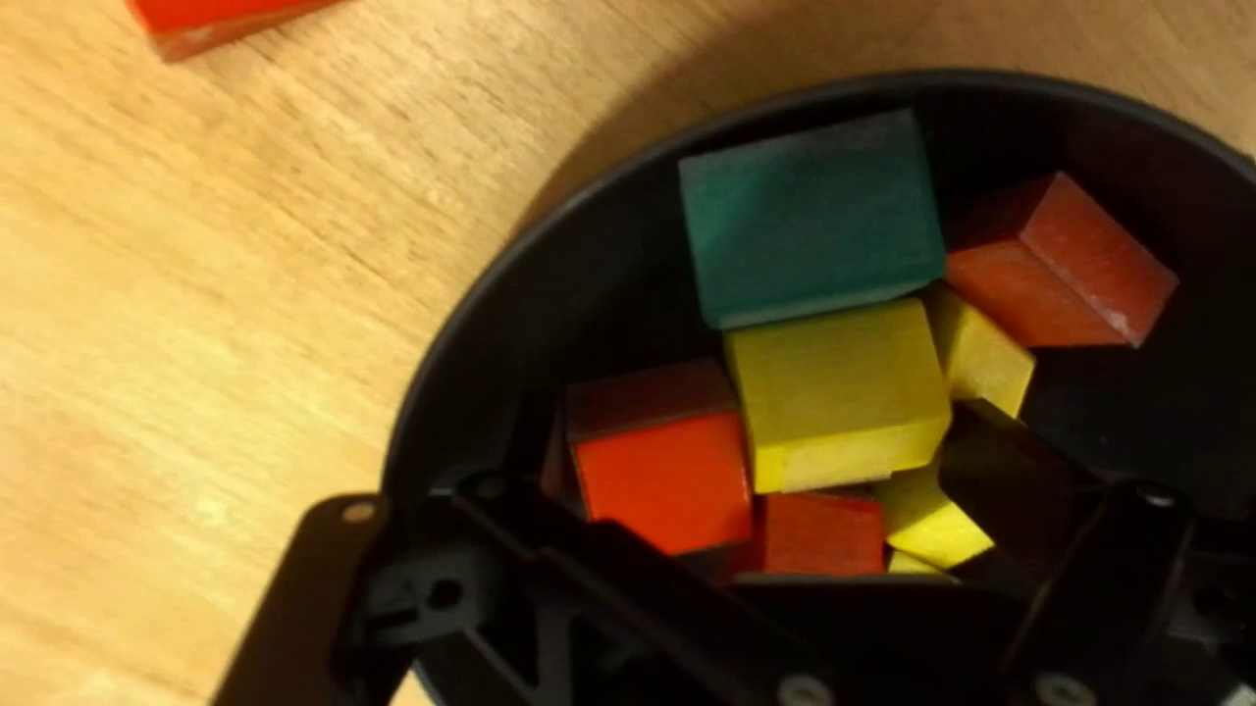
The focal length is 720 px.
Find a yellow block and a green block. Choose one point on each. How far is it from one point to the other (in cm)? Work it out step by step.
Yellow block: at (835, 371), depth ≈ 14.5 cm
Green block: at (809, 202), depth ≈ 12.3 cm
Gap across the image ≈ 3.1 cm
Depth gap = 14.5 − 12.3 = 2.2 cm
Distance = √(gap across the image² + depth gap²) = √(3.1² + 2.2²) = 3.8 cm
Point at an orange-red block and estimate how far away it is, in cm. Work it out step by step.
Pixel: (1048, 266)
Opposite edges: (979, 203), (1133, 345)
Size in the image = √((1133 − 979)² + (345 − 203)²) = 209 px
Actual size ≈ 3.8 cm
Depth = focal length × actual size / size in the image = 720 × 3.8 / 209 = 13.1 cm
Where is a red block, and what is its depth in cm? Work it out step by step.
Pixel: (821, 530)
Opposite edges: (755, 530), (885, 537)
Size in the image = √((885 − 755)² + (537 − 530)²) = 130 px
Actual size ≈ 3.0 cm
Depth = focal length × actual size / size in the image = 720 × 3.0 / 130 = 16.6 cm
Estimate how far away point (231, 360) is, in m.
0.183
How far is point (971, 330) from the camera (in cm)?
14.9
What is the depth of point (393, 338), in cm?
18.1
